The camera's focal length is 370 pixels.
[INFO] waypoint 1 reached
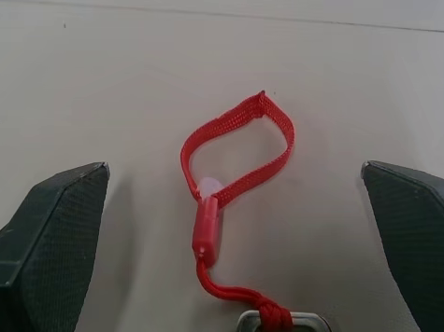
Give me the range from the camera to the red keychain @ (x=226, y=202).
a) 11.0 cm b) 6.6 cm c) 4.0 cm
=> a
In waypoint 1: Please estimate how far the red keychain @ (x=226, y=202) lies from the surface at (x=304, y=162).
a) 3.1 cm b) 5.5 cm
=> a
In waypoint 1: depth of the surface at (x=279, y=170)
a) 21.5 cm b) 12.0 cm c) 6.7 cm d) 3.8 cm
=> b
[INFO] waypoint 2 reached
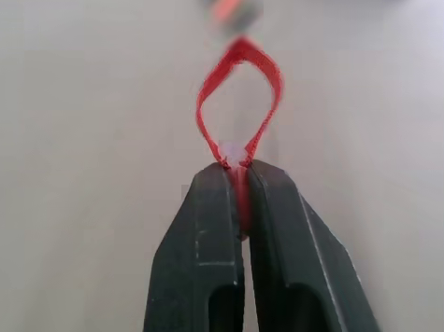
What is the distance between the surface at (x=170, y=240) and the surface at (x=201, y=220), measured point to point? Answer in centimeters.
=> 0.7 cm
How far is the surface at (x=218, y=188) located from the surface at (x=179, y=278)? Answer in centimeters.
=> 2.4 cm
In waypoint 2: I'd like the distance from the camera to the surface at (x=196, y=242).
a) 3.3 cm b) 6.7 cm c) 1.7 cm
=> b
